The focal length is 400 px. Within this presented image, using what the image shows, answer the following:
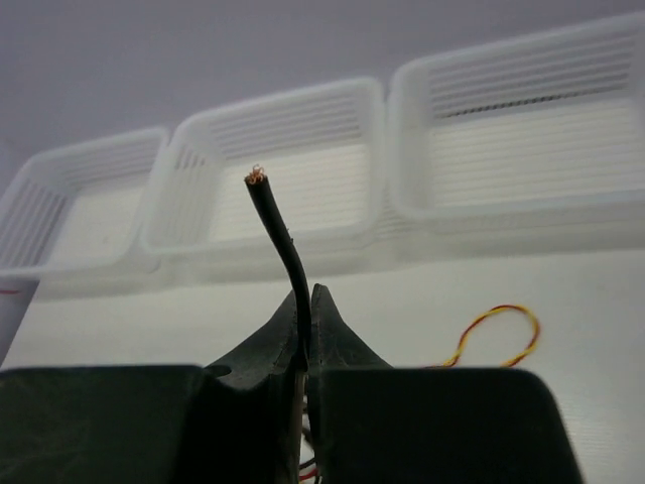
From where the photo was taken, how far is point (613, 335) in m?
0.409

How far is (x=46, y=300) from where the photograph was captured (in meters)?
0.698

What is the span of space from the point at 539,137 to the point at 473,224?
0.636ft

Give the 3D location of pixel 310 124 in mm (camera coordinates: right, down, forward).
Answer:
(-22, -190, 629)

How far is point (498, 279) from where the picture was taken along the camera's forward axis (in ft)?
1.558

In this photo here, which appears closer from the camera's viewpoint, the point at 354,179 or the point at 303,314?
the point at 303,314

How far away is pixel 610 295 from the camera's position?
1.405ft

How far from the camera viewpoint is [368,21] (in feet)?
1.666

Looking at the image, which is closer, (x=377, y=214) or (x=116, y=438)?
(x=116, y=438)

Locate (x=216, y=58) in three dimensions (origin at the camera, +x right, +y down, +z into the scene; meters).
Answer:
(-0.156, -0.267, 0.569)

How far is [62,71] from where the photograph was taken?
598 millimetres

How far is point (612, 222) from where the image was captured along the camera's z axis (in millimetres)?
466

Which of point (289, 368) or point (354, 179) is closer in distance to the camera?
point (289, 368)

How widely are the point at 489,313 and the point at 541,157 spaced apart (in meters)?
0.232

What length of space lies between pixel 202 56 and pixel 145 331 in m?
0.412

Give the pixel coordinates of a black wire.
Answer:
[285, 247]

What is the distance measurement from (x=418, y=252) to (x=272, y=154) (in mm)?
312

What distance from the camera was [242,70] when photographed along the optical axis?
1.908ft
